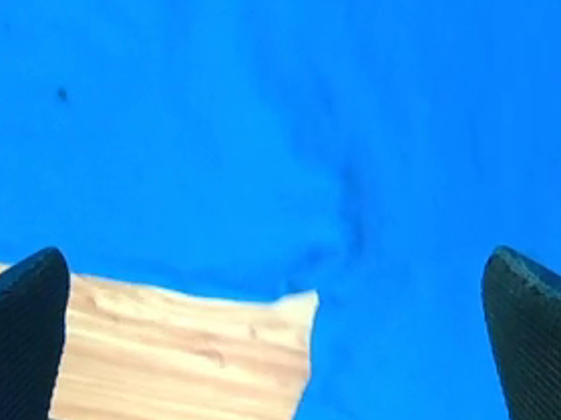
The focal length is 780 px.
### Of the surface at 415,19 and the surface at 268,370, is the latter farther from the camera? Answer yes or no.
yes

### Not the pixel distance, the real one: how far is the surface at 415,19 from the surface at 45,17, in cm? No need to be exact.
The surface at 45,17 lies at a distance from the surface at 415,19 of about 18 centimetres.

### Compute the depth of the surface at 190,288 in camera coordinates. In cm, please. No need to be exact.
The depth at the surface at 190,288 is 36 centimetres.

### Is it the case that the surface at 487,246 is closer to the camera than the surface at 45,17? Answer yes or no.
yes

### Can you estimate how far the surface at 409,300 is from the surface at 190,288, in cm? No need to be exact.
From the surface at 190,288 to the surface at 409,300 it is 10 centimetres.

### Please compute the straight-line distance between the surface at 292,51 and the surface at 268,370. In cm, please. No need to be exact.
Measured in 3D, the distance from the surface at 292,51 to the surface at 268,370 is 14 centimetres.

### what depth is the surface at 292,51 at
In cm, please. No need to be exact.
The depth of the surface at 292,51 is 31 centimetres.

### The surface at 409,300 — depth, in cm? No need to be exact.
Seen from the camera, the surface at 409,300 lies at a depth of 31 centimetres.

